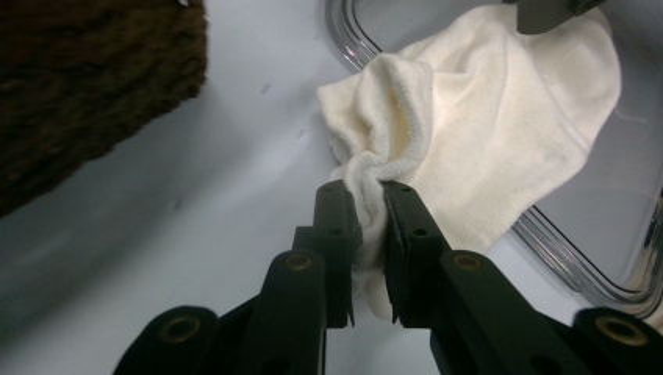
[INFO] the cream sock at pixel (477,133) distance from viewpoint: 0.113 m
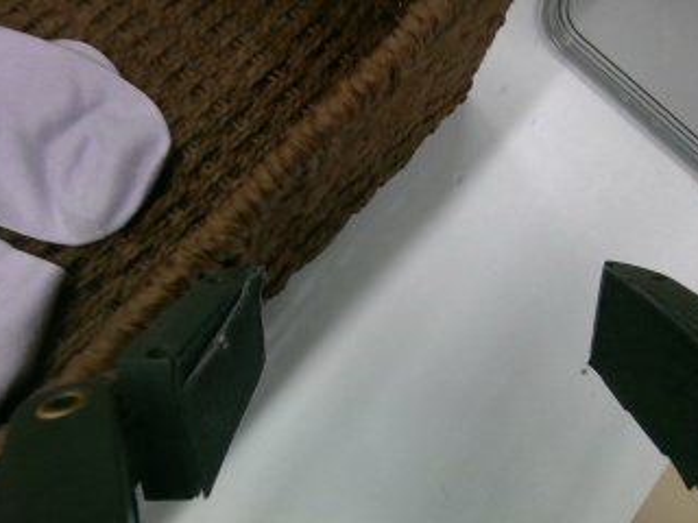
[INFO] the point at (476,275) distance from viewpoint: 0.218 m
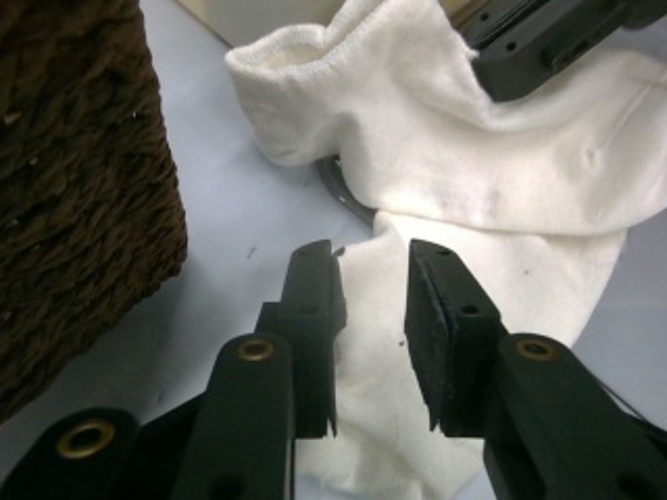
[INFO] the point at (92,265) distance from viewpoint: 0.104 m
